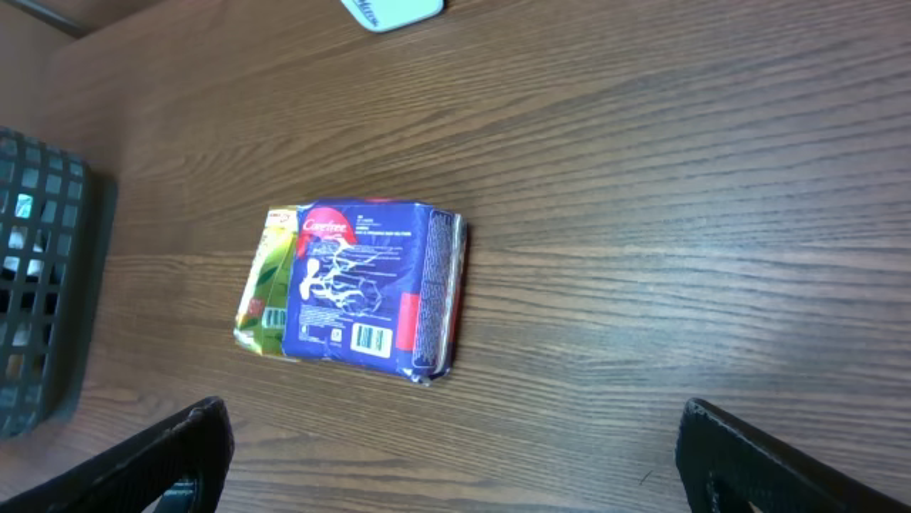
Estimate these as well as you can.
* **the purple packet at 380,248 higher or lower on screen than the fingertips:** Higher
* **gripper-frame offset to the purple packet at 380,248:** Left by 5.1 cm, down by 6.0 cm, forward by 22.5 cm
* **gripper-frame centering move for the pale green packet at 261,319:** Left by 15.5 cm, down by 13.2 cm
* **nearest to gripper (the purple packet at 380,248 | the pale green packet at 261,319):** The purple packet
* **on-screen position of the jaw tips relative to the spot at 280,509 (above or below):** Above
